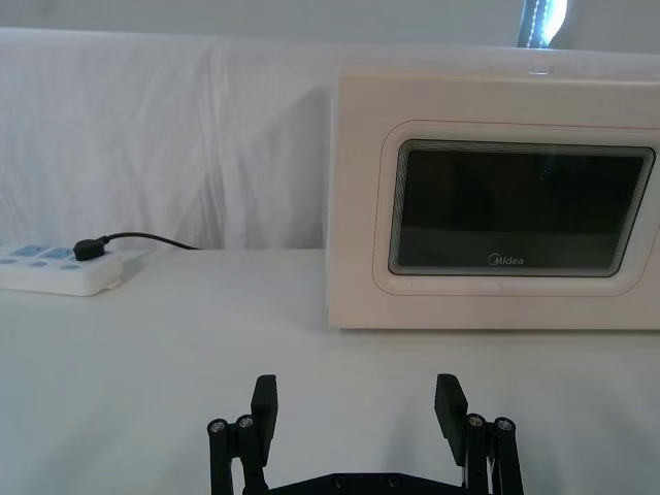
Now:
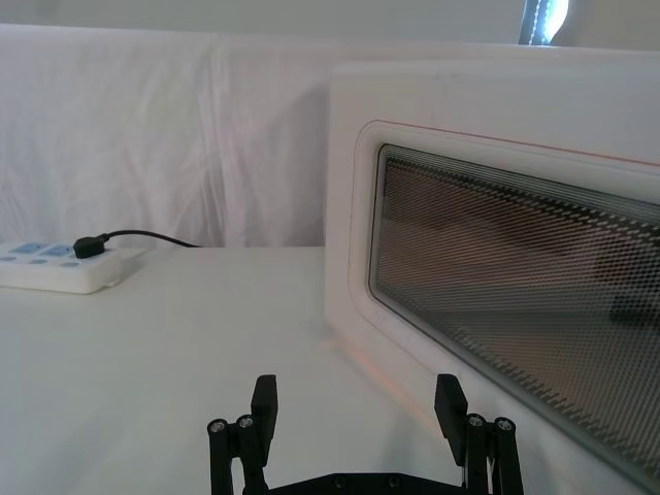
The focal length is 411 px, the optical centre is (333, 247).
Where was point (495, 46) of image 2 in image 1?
[493, 49]
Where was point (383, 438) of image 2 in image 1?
[384, 439]
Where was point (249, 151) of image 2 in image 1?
[248, 153]
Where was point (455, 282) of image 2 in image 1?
moved
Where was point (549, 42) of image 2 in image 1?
[547, 45]
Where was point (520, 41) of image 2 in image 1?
[518, 44]
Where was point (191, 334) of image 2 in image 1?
[192, 336]
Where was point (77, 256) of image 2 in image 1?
[77, 258]
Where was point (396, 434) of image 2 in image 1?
[397, 435]
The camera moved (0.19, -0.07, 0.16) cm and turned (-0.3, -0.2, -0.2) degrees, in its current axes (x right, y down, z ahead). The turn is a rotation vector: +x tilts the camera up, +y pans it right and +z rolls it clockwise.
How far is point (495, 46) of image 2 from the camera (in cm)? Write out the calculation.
Same point in image 1: (493, 49)
Lens distortion: small
With the camera's turn undone = (493, 49) rotated by (0.3, 0.2, 0.2) degrees = (496, 47)
Parallax in x = 496 - 495 = 1 px, too small to triangulate
Estimated depth ≈ 63.4 cm
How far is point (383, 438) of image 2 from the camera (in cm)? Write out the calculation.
Same point in image 1: (384, 439)
Lens distortion: small
With the camera's turn undone = (384, 439) rotated by (0.3, 0.2, 0.2) degrees = (385, 437)
Parallax in x = 385 - 383 = 2 px, too small to triangulate
Estimated depth ≈ 28.9 cm
